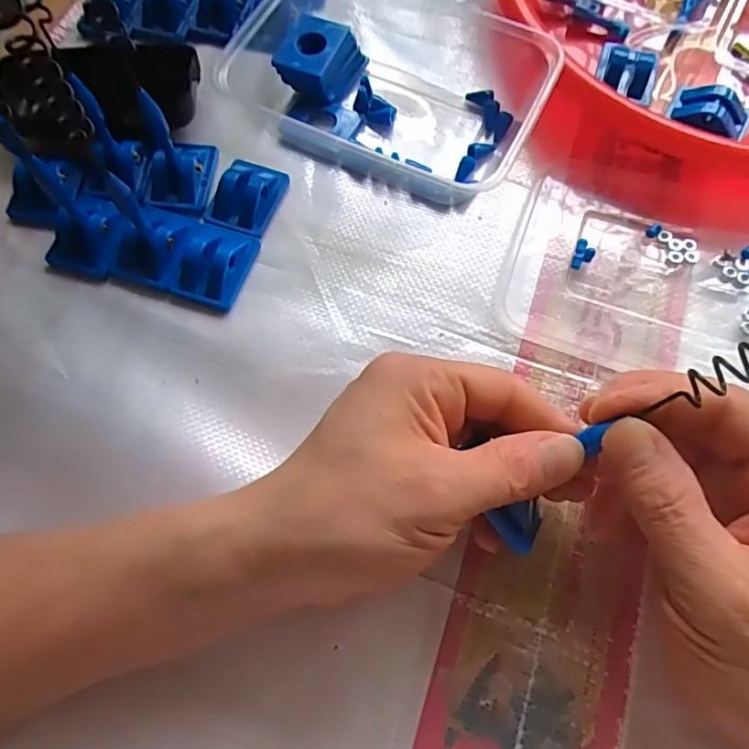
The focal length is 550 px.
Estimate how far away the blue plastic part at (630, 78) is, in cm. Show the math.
Edges: (597, 66), (655, 80)
True size: about 3.5 cm
Size in pixels = sqrt((655 - 597)^2 + (80 - 66)^2) = 60 px
Distance from the camera = focal length * true size / size in pixels = 550 * 3.5 / 60 = 32.1 cm
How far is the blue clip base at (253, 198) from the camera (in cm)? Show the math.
Edges: (260, 165), (236, 230)
True size: about 3.9 cm
Size in pixels = sqrt((260 - 236)^2 + (230 - 165)^2) = 69 px
Distance from the camera = focal length * true size / size in pixels = 550 * 3.9 / 69 = 31.1 cm
